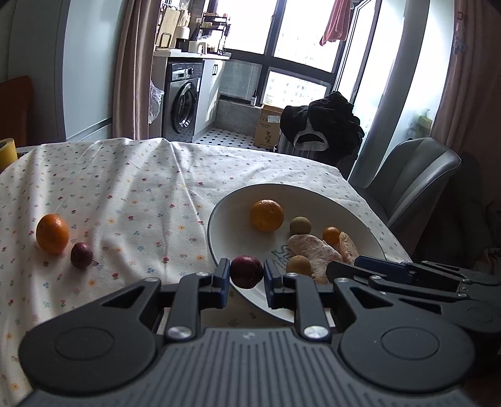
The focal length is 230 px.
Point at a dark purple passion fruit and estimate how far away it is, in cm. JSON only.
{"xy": [247, 270], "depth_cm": 13.3}
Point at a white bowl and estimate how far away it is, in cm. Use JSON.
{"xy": [237, 200], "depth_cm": 27.5}
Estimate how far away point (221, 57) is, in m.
2.04
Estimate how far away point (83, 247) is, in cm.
18.1
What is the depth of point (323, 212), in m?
0.31
